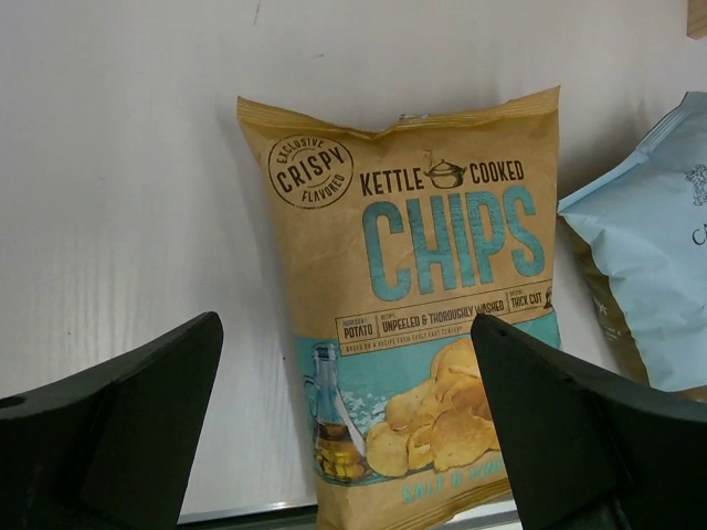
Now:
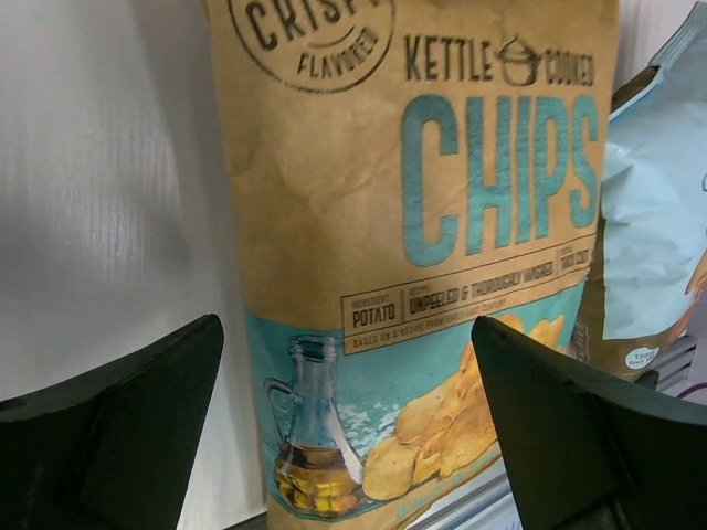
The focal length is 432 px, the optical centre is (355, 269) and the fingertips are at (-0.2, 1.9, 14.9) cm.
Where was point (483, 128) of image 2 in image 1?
[421, 216]
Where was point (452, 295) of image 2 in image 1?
[414, 320]
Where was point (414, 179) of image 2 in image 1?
[375, 248]
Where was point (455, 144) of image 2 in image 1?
[401, 226]
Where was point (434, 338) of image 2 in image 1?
[405, 350]
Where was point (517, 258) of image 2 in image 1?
[466, 297]
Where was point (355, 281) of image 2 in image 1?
[343, 308]
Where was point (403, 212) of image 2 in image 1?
[370, 268]
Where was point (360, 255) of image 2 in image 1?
[344, 293]
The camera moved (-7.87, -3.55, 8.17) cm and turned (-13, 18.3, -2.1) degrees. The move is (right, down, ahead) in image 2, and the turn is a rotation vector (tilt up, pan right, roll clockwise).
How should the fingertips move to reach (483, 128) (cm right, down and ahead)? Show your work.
Match in image 1: (421, 216)
Lens distortion: small
Corrected for the turn = (421, 216) rotated by (13, -18.3, 2.1) degrees = (285, 111)
Shift in x = 285 − 483 = -198 px
Pixels from centre = 285 − 355 = -70 px
Depth = (focal length × move right − pixels from centre × move ahead) / shift = (432 × (-7.87) − (-70) × 8.17) / (-198) = (-3399.84 − (-571.9)) / (-198) = -2827.94 / (-198) = 14.3 cm
Right of the camera = (x − centre x) × depth / focal length = (483 − 355) × 14.3 / 432 = 4.2 cm
Down from the camera = (y − centre y) × depth / focal length = (128 − 269) × 14.3 / 432 = -4.7 cm
Offset = (right, down, depth) − fingertips = (4.2, -4.7, 14.3) − (-0.2, 1.9, 14.9) = (4.4, -6.6, -0.6) cm
Between the fingers? no
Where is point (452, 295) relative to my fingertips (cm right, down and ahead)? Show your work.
Match in image 1: (414, 320)
Lens distortion: small
Corrected for the turn = (414, 320) rotated by (13, -18.3, 2.1) degrees = (274, 220)
Shift in x = 274 − 452 = -178 px
Pixels from centre = 274 − 355 = -81 px
Depth = (focal length × move right − pixels from centre × move ahead) / shift = (432 × (-7.87) − (-81) × 8.17) / (-178) = (-3399.84 − (-661.77)) / (-178) = -2738.07 / (-178) = 15.4 cm
Right of the camera = (x − centre x) × depth / focal length = (452 − 355) × 15.4 / 432 = 3.5 cm
Down from the camera = (y − centre y) × depth / focal length = (295 − 269) × 15.4 / 432 = 0.9 cm
Offset = (right, down, depth) − fingertips = (3.5, 0.9, 15.4) − (-0.2, 1.9, 14.9) = (3.7, -1.0, 0.5) cm
Between the fingers? maybe
